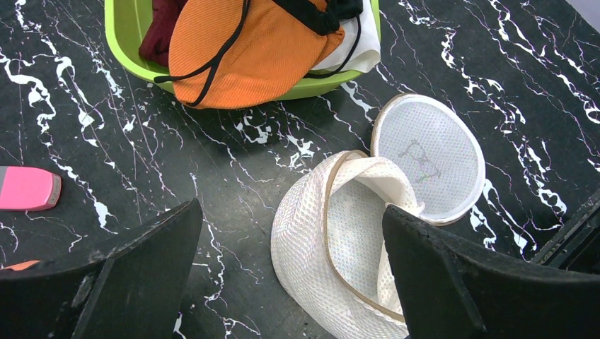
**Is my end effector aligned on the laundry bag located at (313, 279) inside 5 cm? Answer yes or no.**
no

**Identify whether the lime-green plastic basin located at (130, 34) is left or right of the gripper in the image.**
Should be left.

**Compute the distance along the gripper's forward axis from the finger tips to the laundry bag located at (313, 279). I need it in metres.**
0.008 m in the pointing direction.

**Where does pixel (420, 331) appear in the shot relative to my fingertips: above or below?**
Pixel (420, 331) appears below the fingertips in the shot.

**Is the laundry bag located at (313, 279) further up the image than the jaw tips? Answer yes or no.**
No.

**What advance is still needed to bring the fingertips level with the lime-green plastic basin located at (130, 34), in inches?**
9.1 in from the fingertips.

